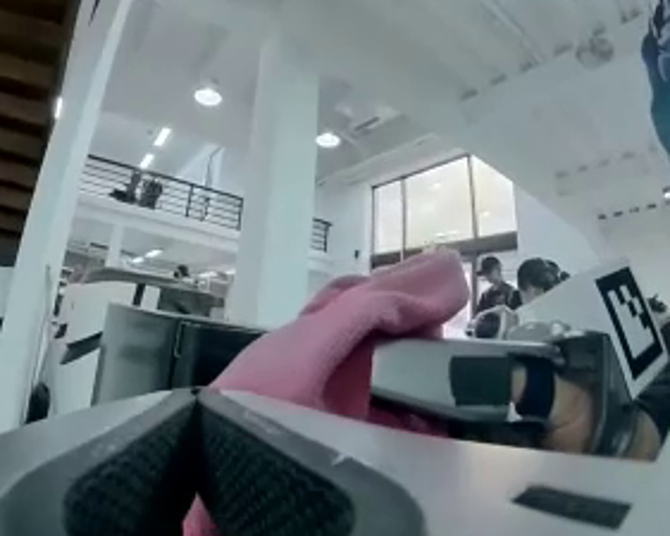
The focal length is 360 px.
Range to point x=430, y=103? 95.8 in
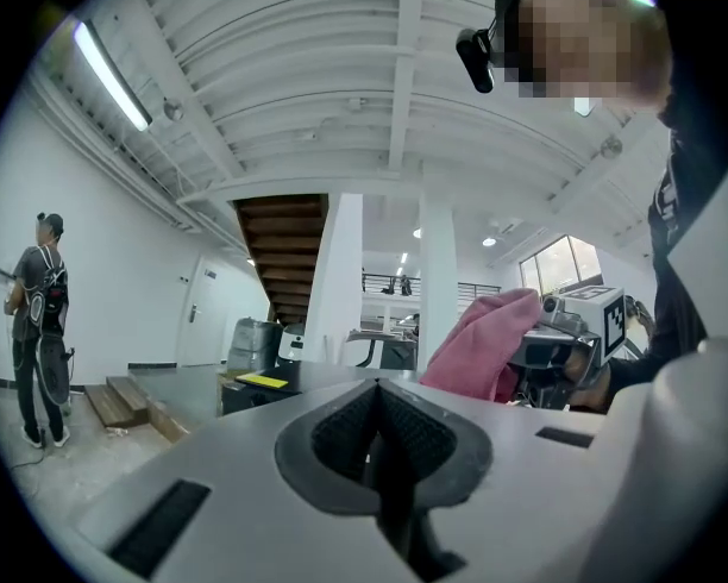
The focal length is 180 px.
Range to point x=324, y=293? 58.0 in
